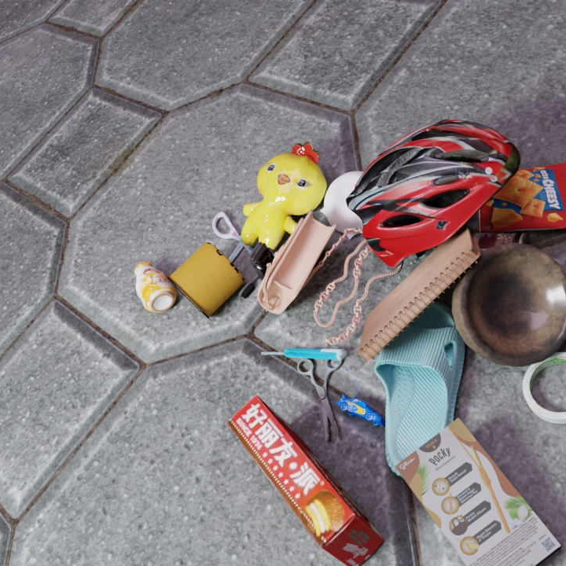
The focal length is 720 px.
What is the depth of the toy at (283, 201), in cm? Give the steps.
Edge pixels: (318, 155), (240, 235)
True size ≈ 19.8 cm
Size in the image = √((318 - 240)² + (235 - 155)²) = 112 px
Depth = focal length · true size / size in the image = 720 · 19.8 / 112 = 127.3 cm
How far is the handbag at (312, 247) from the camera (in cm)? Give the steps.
Edge pixels: (332, 227), (269, 312)
True size ≈ 17.0 cm
Size in the image = √((332 - 269)² + (312 - 227)²) = 106 px
Depth = focal length · true size / size in the image = 720 · 17.0 / 106 = 115.5 cm
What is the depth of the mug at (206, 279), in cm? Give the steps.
Edge pixels: (187, 259), (227, 300)
True size ≈ 9.9 cm
Size in the image = √((227 - 187)² + (300 - 259)²) = 57 px
Depth = focal length · true size / size in the image = 720 · 9.9 / 57 = 125.1 cm
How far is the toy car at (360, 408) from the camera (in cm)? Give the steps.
Edge pixels: (337, 400), (385, 421)
True size ≈ 7.4 cm
Size in the image = √((385 - 337)² + (421 - 400)²) = 52 px
Depth = focal length · true size / size in the image = 720 · 7.4 / 52 = 102.5 cm
